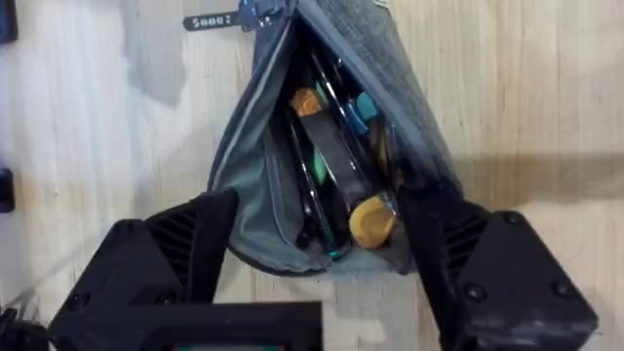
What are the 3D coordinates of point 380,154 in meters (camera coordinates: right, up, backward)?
(0.042, 0.010, -0.231)

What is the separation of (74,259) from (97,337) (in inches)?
12.83

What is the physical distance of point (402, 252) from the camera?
0.767ft

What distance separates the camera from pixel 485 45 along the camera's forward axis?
0.236 meters

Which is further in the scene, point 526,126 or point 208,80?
point 208,80

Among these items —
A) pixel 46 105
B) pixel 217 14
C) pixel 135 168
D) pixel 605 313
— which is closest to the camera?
pixel 605 313

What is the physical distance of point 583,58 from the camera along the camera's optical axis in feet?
0.723

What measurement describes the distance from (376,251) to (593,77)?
0.567 ft

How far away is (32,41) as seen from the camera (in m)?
0.353

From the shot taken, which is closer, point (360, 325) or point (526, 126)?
point (526, 126)

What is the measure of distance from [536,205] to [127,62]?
34.9 centimetres

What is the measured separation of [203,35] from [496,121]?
9.30 inches

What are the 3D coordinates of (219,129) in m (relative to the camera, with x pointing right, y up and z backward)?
(-0.081, 0.035, -0.299)

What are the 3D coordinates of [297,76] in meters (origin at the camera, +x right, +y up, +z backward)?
(-0.012, 0.062, -0.237)

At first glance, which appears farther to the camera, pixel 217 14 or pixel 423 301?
pixel 217 14

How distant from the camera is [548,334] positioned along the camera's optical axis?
0.095m

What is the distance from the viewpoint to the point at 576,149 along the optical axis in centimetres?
22.5

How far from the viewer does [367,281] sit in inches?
10.70

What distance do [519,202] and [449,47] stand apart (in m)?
0.114

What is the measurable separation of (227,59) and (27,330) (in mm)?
358

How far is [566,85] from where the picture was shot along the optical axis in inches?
8.83

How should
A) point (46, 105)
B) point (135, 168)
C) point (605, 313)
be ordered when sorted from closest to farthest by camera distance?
point (605, 313), point (135, 168), point (46, 105)

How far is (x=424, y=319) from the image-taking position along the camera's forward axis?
26.1 centimetres
